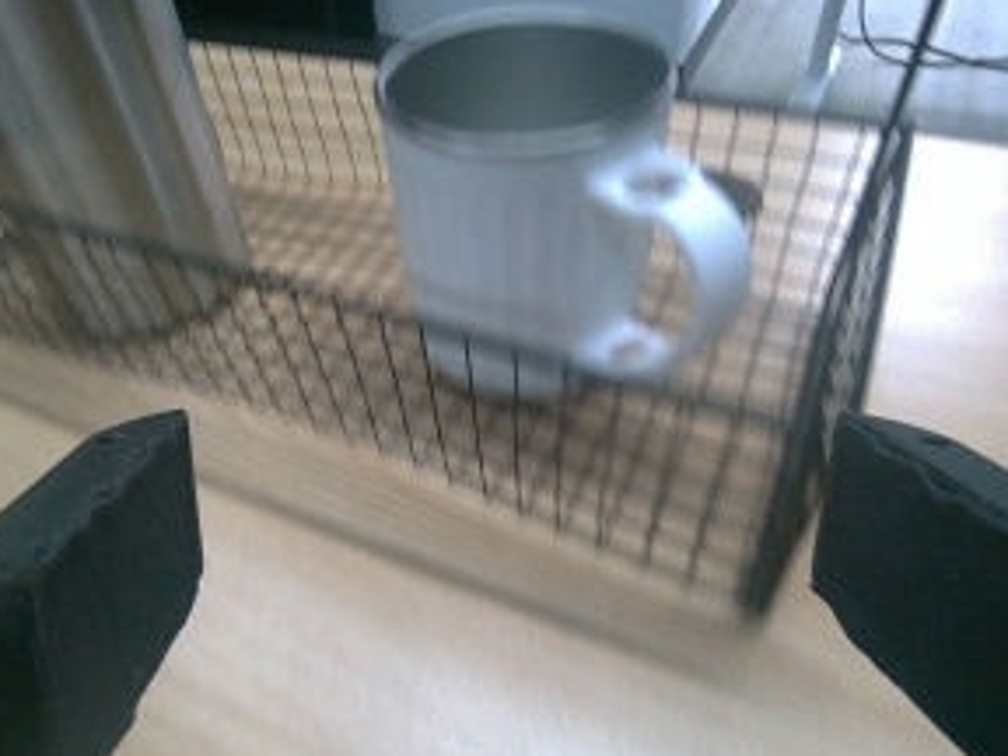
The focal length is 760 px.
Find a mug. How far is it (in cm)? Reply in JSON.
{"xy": [526, 89], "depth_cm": 26.1}
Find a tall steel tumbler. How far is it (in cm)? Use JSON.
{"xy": [57, 61], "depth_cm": 24.0}
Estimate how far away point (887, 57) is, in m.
1.717
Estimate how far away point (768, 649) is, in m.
0.203
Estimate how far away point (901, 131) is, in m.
0.231
